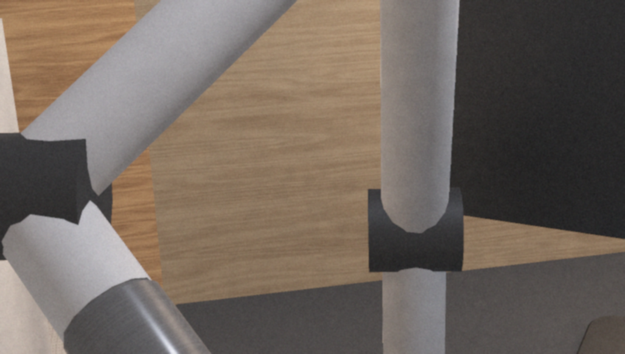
- Which one is more in the foreground, the point at x=405, y=164 or the point at x=40, y=78?
- The point at x=405, y=164, I think.
- Does the camera see the point at x=76, y=71 from a shorter distance than the point at x=235, y=173? True or false?
- False.
- The point at x=76, y=71 and the point at x=144, y=49: distance in cm? No need to be exact.
- Around 177 cm.
- is the point at x=463, y=282 closer than 50 cm to the camera
True or false?
- False.
- How far off is the point at x=144, y=49 from whoever took this picture in cm? No need to be exact.
- 44 cm from the camera.
- Please report the distance between the lens and the point at x=418, y=85. (Unit: cm) No need to be exact.
- 57 cm or so.
